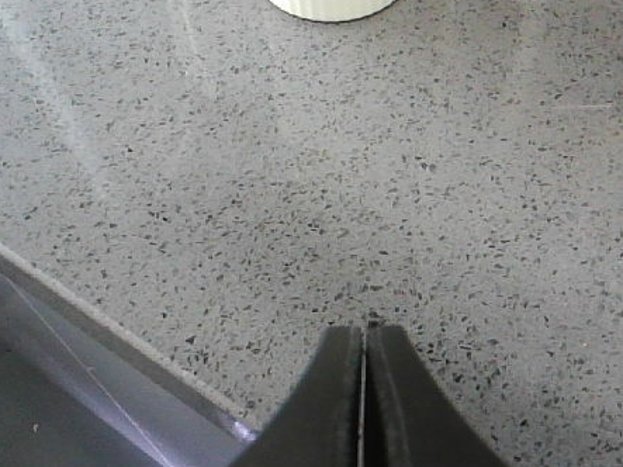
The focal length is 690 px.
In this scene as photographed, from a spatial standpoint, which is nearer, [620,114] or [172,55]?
[620,114]

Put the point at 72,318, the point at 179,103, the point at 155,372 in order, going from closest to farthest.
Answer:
the point at 155,372, the point at 72,318, the point at 179,103

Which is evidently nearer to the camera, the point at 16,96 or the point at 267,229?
the point at 267,229

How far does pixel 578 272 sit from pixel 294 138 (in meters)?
0.123

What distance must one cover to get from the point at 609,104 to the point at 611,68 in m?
0.022

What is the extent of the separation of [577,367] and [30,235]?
7.92 inches

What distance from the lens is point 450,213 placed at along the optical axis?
0.258 meters

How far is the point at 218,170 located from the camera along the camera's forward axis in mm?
278

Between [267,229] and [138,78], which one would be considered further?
[138,78]

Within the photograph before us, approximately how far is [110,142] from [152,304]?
8.1cm

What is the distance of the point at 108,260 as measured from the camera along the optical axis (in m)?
0.260

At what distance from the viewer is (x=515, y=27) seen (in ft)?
1.024

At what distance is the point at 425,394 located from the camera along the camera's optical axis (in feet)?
0.291

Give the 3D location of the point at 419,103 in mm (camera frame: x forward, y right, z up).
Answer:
(290, 46, 55)

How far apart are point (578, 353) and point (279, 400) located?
9.8cm

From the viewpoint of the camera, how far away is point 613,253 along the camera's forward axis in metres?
0.241

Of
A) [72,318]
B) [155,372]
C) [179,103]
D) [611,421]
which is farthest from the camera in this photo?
[179,103]

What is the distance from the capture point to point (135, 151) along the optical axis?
0.946 ft

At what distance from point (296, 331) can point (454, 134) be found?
4.21 inches

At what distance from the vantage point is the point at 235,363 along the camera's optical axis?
0.759 ft

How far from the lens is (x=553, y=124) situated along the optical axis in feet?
0.913

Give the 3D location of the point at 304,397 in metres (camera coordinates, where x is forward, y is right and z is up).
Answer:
(0.089, -0.001, -0.021)

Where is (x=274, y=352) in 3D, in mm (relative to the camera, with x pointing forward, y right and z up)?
(232, -12, -39)
